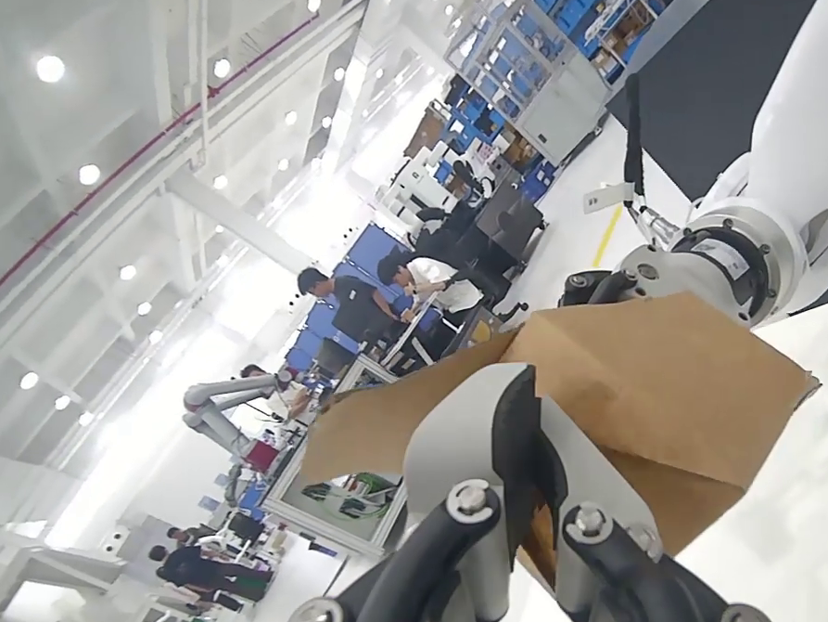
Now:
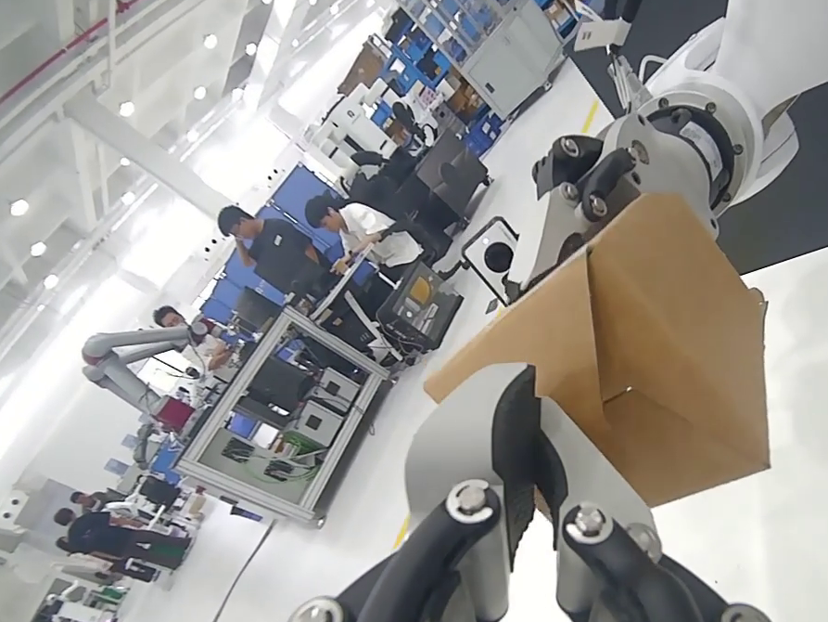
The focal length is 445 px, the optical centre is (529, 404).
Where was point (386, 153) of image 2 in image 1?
[448, 208]
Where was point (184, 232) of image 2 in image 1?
[269, 287]
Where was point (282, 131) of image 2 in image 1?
[355, 193]
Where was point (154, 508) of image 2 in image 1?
[241, 542]
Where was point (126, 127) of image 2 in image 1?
[220, 198]
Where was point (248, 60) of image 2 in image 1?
[325, 132]
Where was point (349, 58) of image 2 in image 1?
[413, 123]
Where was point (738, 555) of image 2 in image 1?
[804, 610]
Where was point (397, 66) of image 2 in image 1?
[456, 127]
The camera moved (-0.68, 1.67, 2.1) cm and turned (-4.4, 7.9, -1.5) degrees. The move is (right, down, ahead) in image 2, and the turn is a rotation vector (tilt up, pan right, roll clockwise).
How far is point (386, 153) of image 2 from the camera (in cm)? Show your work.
In image 1: (448, 208)
Lens distortion: small
With the camera's turn undone = (448, 208) rotated by (4.4, -7.9, 1.5) degrees = (384, 155)
Parallax in x = 384 - 386 = -2 px, too small to triangulate
Estimated depth: about 401.3 cm
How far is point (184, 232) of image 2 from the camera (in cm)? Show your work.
In image 1: (269, 287)
Lens distortion: too large to triangulate
Estimated depth: about 538.8 cm
